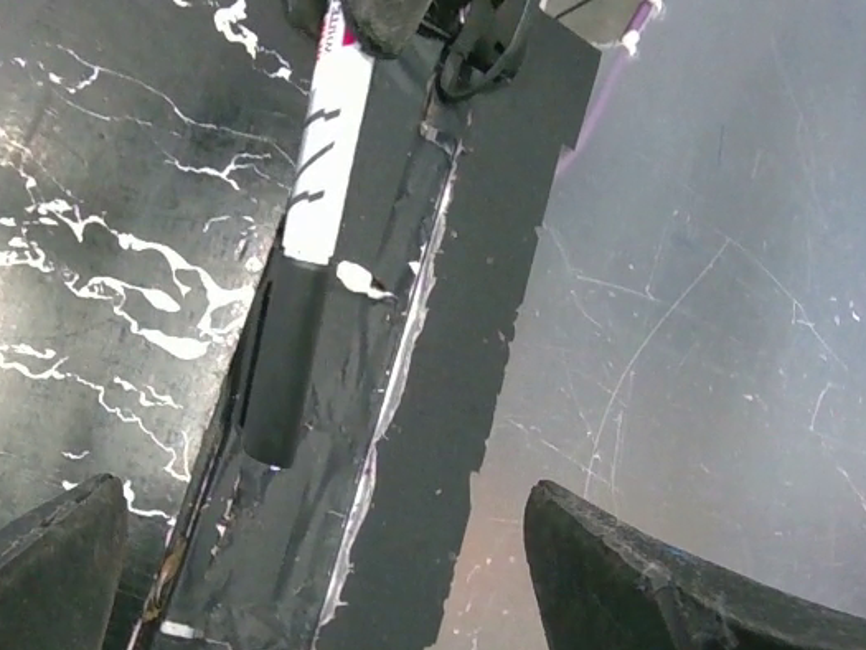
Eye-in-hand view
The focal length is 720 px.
What forward distance along the tool axis separates the fingertips from the pen seen at 281,347 (millimeters)?
16
Where does the pen seen at 281,347 sit laterally compared with the fingertips (millimeters)? Use signs: + is left.
8
